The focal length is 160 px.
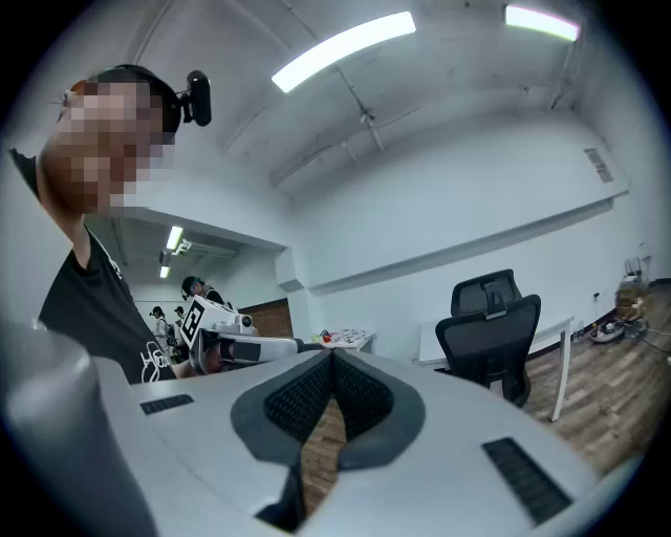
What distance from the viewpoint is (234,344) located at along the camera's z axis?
0.152 meters

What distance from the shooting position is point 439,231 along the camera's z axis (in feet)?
4.739

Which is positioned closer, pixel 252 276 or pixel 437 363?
pixel 437 363

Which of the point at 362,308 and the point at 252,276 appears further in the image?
the point at 252,276

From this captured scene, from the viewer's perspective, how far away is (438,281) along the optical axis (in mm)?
1482

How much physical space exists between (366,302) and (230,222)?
5.937ft

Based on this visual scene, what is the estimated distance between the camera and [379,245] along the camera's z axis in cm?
175.6

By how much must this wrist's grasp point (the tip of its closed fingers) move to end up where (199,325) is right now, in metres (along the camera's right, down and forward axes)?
(-0.175, 0.024, 0.061)

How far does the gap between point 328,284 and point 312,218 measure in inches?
38.78

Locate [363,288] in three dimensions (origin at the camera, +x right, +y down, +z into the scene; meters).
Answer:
(0.340, 0.248, 1.897)

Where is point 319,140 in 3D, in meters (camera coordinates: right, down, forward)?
(-0.212, -1.697, 1.746)

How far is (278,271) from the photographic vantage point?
2.258m

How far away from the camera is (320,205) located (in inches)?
86.39

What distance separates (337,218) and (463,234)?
149.7 centimetres

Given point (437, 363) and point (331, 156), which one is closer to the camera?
point (437, 363)

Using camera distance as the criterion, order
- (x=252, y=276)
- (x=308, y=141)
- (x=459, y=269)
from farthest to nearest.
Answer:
(x=252, y=276) > (x=308, y=141) > (x=459, y=269)

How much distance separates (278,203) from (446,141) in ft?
8.000

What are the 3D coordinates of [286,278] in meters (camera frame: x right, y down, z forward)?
(-0.682, 0.138, 2.162)

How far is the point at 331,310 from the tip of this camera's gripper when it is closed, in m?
2.043

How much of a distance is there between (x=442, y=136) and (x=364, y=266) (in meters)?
1.978

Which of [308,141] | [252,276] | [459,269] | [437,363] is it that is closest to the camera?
[437,363]

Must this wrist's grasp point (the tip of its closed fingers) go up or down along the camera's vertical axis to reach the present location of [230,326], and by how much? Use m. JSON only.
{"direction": "down", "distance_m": 0.031}

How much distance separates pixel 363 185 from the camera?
1.898 meters

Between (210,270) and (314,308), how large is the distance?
3.889 meters

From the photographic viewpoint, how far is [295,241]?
2.272 metres

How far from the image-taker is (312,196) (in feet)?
7.471

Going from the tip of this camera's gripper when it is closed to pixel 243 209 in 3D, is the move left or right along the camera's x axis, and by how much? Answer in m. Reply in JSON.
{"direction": "left", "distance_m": 1.091}
